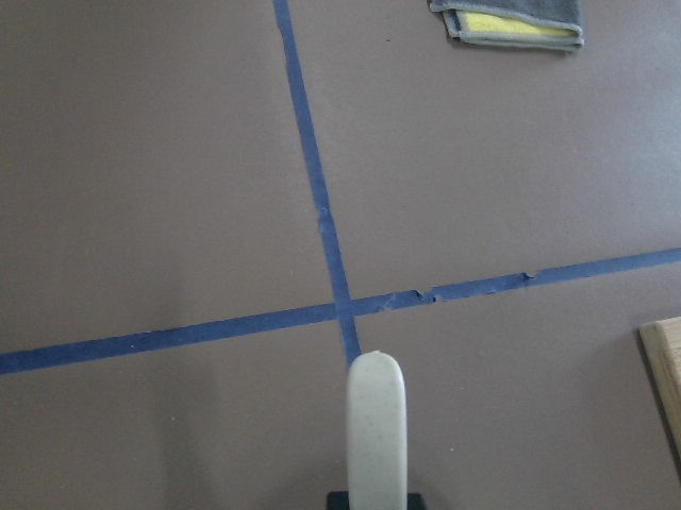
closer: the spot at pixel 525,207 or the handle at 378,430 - The handle at 378,430
